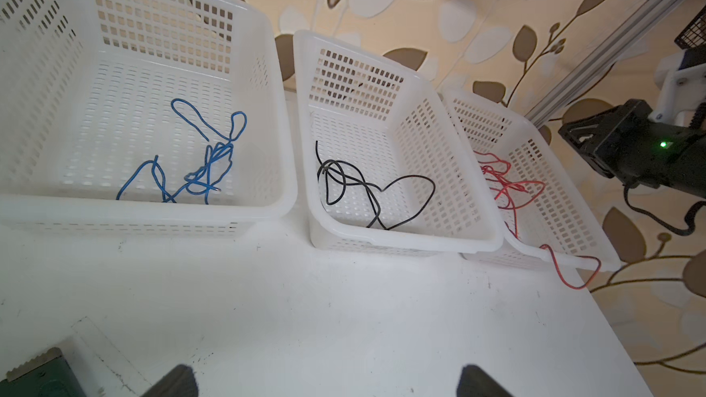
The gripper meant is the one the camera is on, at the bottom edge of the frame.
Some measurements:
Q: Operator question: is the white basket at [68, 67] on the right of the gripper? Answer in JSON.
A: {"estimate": false}
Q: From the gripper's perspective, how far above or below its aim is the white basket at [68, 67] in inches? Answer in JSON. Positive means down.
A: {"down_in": -4.1}
